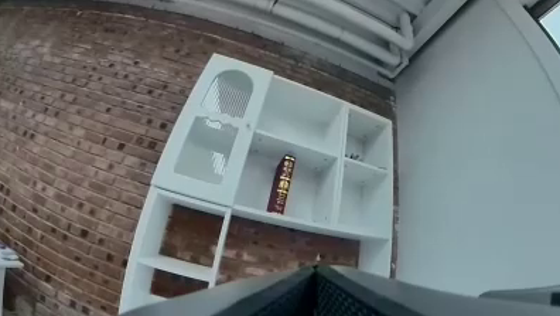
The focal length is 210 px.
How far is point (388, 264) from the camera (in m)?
0.857
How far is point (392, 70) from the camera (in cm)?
152.4
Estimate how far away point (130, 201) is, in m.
0.836
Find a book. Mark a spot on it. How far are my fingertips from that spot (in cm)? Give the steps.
Where the fingertips would meet: pixel (325, 257), depth ≈ 11.0 cm
Book: pixel (283, 184), depth ≈ 88.5 cm
Ahead = object depth - fingertip depth = 88.5 - 11.0 = 77.5 cm
Right of the fingertips ≈ -12.3 cm
Down from the fingertips ≈ 5.6 cm
Straight-line distance = √(ahead² + right² + down²) = √(77.5² + (-12.3)² + 5.6²) = 78.7 cm
